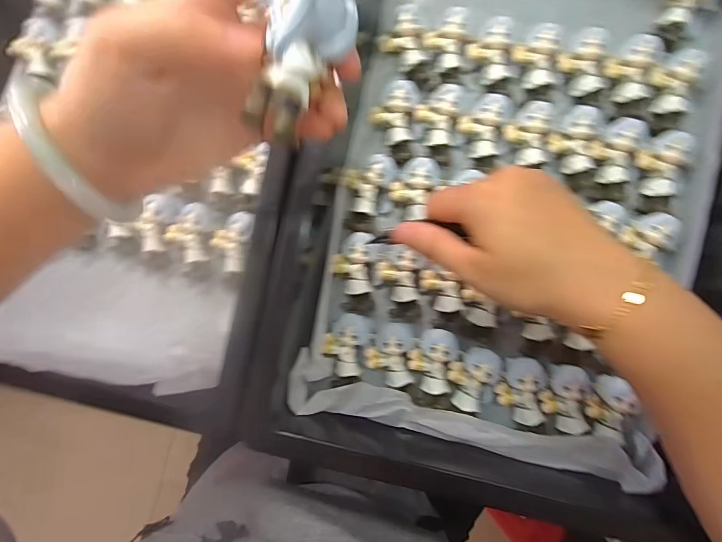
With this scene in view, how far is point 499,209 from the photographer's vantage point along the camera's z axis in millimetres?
200

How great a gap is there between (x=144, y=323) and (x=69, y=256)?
9.3cm

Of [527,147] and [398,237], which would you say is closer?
[398,237]

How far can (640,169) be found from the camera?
33.2 cm

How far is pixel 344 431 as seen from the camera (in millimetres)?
301

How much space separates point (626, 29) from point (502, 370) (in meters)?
0.303

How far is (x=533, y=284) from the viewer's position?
194 mm

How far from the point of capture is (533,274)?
194 mm

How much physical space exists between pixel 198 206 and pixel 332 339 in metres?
0.157

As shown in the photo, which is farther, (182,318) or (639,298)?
(182,318)

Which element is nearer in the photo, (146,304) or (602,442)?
(602,442)

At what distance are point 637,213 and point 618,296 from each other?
0.621ft

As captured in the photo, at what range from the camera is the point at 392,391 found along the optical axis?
0.953 feet

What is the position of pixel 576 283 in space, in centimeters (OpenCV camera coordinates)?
(10.0, 0.7, 18.7)

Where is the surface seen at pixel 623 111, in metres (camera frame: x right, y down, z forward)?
(0.215, -0.129, 0.341)

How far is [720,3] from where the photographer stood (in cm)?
33.1

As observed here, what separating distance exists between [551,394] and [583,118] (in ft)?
0.703

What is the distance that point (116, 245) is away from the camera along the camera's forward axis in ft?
1.200

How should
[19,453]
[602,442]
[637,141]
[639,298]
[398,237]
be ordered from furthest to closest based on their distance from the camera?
[19,453] → [637,141] → [602,442] → [398,237] → [639,298]

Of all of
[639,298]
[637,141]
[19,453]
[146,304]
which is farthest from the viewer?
[19,453]

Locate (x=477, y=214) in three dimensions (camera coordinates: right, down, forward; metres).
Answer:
(0.059, -0.028, 0.205)

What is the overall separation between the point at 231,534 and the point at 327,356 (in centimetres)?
13.5

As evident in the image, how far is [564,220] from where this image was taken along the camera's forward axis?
7.66 inches
